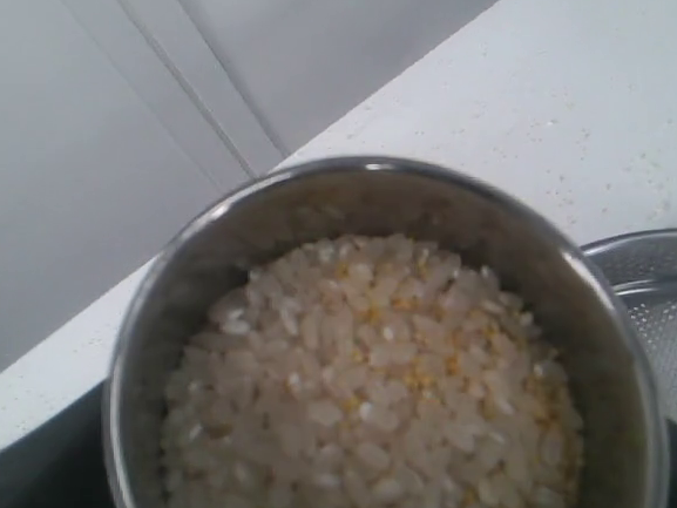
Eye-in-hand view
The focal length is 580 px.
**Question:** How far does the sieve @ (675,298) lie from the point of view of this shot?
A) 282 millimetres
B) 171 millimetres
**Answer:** A

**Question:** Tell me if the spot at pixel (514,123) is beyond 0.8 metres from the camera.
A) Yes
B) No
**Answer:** B

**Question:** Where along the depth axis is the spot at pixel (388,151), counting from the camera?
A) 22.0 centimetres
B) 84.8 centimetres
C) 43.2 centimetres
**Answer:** C

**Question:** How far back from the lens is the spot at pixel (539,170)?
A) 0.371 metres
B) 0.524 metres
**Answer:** A

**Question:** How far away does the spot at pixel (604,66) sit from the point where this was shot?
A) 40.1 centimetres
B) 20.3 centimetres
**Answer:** A

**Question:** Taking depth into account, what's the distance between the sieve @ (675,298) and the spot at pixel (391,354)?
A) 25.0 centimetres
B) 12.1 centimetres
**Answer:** A

